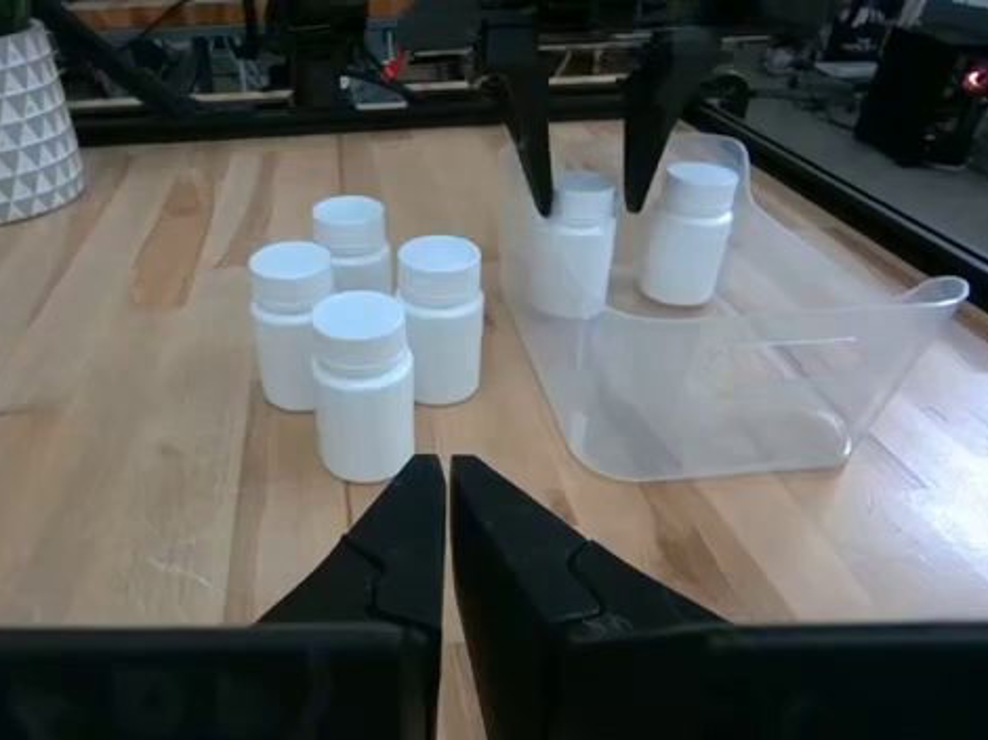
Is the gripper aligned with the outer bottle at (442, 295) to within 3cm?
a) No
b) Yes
b) Yes
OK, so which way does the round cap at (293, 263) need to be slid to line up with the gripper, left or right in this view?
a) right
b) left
a) right
